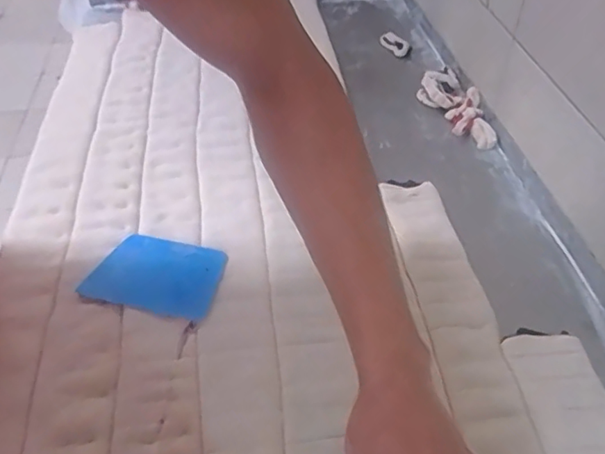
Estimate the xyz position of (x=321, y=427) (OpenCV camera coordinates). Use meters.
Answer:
(0.016, 0.159, 0.437)

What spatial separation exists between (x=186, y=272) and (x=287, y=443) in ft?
0.67

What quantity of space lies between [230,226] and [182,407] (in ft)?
0.69

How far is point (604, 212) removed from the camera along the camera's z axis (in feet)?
1.78

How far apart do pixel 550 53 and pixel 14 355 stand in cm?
63.0

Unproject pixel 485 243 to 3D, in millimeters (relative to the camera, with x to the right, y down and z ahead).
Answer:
(209, 19, 619)

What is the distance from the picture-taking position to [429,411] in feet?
1.16

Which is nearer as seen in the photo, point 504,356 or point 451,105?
point 504,356

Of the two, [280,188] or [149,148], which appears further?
[149,148]

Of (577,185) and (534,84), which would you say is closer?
(577,185)

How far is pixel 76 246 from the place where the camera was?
0.59 meters

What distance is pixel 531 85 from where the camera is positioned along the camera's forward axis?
65.7 centimetres

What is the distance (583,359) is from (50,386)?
46.5cm

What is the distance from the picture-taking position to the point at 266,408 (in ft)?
1.49

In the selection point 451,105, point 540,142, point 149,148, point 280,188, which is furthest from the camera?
point 451,105

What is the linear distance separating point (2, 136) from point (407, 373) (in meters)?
2.18

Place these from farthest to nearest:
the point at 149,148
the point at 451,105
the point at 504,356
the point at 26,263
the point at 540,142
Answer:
the point at 451,105
the point at 149,148
the point at 540,142
the point at 26,263
the point at 504,356

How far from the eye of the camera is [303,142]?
38.2 centimetres

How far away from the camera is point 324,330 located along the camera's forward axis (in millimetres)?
502

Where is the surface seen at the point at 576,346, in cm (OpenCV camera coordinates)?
(25.2, 11.0, 49.4)

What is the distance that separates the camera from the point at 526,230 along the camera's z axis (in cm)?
63.1

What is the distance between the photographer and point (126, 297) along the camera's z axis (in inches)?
20.97

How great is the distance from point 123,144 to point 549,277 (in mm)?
535
